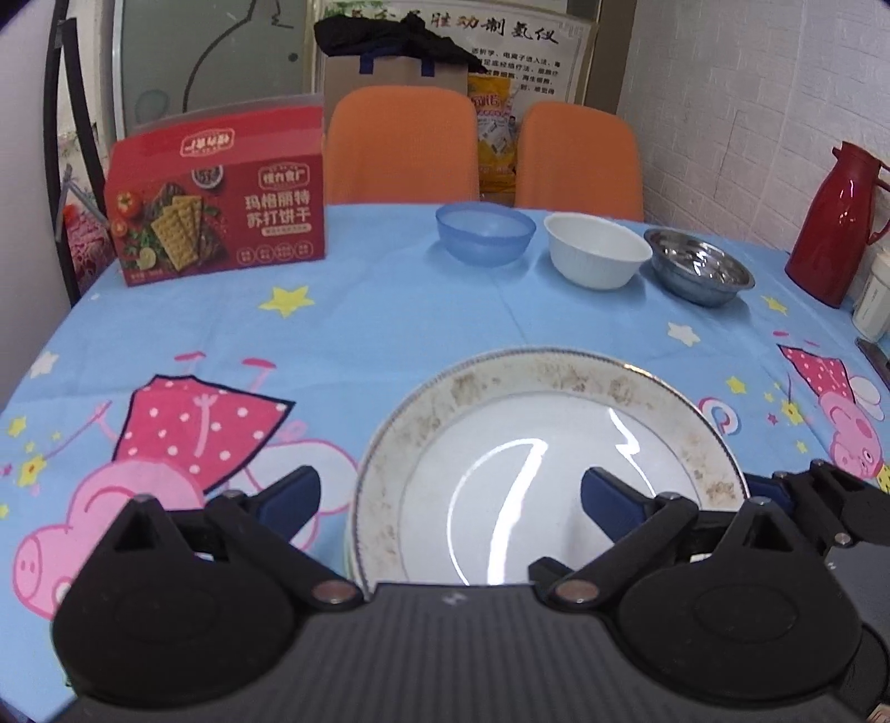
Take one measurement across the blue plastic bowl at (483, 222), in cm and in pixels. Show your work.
Physical span ≈ 8.6 cm
Opposite edges: (438, 230), (530, 238)
Span in the image = √((530 - 438)² + (238 - 230)²) = 92 px
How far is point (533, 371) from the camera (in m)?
0.20
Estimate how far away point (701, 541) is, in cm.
8.4
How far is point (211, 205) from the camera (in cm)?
31.1
